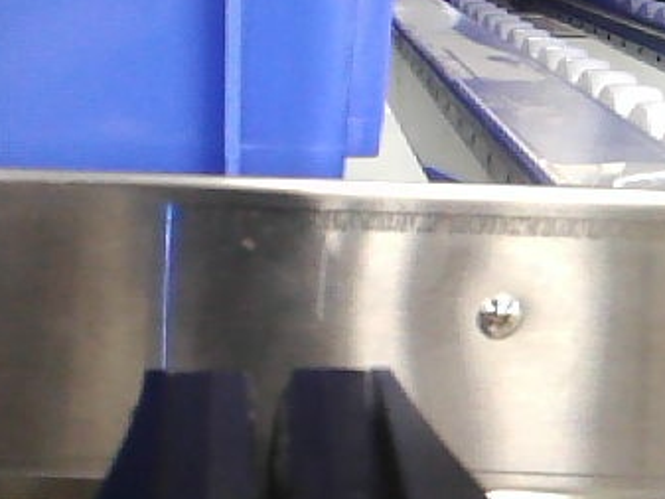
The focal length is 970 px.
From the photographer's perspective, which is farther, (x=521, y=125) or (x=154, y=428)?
(x=521, y=125)

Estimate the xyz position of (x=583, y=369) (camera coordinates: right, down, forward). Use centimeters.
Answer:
(5.2, 2.5, 21.2)

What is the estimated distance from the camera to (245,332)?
21.3 centimetres

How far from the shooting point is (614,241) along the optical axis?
20.3cm

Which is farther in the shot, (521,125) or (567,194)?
(521,125)

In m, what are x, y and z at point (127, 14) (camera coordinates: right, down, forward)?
(-0.044, -0.051, 0.207)

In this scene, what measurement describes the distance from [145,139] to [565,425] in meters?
0.110

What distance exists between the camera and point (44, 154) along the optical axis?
211 mm

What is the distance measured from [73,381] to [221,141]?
62 mm

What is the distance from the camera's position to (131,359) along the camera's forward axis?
0.694 ft

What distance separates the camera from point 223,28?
211 mm

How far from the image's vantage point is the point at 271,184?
0.636 ft

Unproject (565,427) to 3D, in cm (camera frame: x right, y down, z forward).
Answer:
(4.9, 3.7, 21.7)

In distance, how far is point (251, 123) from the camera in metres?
0.218

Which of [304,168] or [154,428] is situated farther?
[304,168]

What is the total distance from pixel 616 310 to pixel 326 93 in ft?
0.255

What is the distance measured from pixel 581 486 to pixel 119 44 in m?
0.140

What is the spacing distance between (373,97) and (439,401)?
77 mm

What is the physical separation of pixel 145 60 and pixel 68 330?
0.202ft

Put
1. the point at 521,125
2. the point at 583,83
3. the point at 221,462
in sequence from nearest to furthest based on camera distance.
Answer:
the point at 221,462 → the point at 521,125 → the point at 583,83

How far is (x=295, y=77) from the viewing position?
0.716 ft

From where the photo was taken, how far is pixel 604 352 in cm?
21.1

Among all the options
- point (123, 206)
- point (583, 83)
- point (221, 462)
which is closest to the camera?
point (221, 462)
